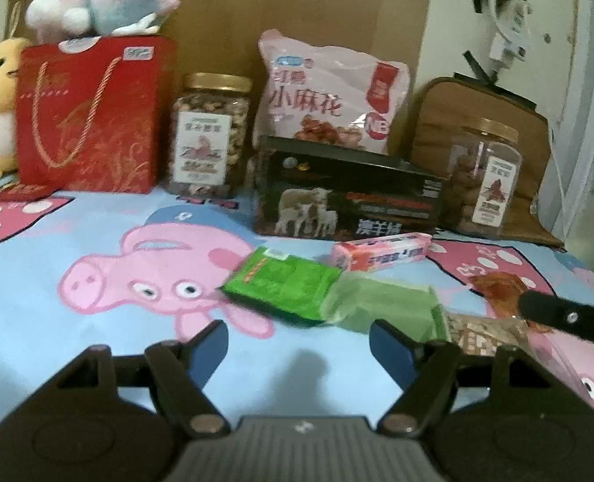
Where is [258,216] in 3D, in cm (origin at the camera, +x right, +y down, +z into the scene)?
(-3.6, -2.3, 30.5)

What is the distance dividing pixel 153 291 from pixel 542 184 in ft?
2.569

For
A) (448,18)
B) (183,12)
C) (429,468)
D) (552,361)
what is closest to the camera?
(429,468)

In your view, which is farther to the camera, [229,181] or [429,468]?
[229,181]

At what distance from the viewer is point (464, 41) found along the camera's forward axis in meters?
0.442

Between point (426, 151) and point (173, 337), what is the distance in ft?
1.617

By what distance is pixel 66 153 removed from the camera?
0.315 metres

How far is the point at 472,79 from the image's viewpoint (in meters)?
0.474

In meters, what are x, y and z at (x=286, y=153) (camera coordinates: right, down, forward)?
(-0.010, -0.078, 0.283)

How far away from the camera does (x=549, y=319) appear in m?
0.138

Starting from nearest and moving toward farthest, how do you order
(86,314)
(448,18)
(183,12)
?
(86,314)
(183,12)
(448,18)

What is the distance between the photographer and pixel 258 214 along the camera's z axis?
0.999 feet

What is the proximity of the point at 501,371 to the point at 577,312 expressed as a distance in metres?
0.115

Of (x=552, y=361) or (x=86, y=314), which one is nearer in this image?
(x=86, y=314)

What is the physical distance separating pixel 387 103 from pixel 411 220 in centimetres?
21.6

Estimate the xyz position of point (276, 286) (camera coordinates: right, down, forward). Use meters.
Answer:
(-0.013, 0.029, 0.205)

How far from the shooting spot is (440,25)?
429mm

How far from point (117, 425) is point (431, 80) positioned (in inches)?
23.12

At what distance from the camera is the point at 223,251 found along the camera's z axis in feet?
0.877

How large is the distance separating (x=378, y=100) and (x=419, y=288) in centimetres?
32.1

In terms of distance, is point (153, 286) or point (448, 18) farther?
point (448, 18)

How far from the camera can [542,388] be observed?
5.7cm

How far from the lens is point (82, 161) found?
0.327 m
